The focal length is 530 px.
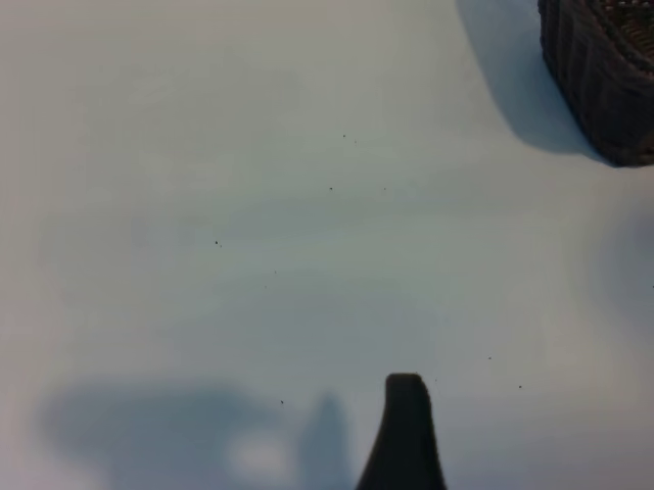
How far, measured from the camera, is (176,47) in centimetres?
37.8

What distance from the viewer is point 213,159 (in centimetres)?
33.2

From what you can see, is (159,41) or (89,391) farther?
(159,41)

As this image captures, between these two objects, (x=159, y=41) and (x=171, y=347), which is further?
(x=159, y=41)

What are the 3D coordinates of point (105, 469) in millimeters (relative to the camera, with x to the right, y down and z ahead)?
(-104, 109, 244)

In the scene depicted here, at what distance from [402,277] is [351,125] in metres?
0.11

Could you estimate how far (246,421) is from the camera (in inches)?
10.10

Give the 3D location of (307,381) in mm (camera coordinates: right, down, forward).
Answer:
(-13, 76, 266)

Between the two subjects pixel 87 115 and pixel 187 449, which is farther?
pixel 87 115

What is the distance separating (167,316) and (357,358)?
10.3 cm

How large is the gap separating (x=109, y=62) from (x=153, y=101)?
0.164 feet

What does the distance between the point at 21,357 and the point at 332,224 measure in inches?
6.93

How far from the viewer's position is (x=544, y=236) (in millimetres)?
313

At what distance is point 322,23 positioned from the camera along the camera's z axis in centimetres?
39.7

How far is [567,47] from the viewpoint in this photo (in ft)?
1.14

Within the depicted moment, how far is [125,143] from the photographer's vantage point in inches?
13.21

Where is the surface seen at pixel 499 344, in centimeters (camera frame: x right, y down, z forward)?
(8.7, 6.0, 28.0)

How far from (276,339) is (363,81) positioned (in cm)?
19.3

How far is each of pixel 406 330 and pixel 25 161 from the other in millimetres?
251

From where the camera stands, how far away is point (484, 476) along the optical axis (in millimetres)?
249

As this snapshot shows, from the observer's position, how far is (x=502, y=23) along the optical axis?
16.04 inches
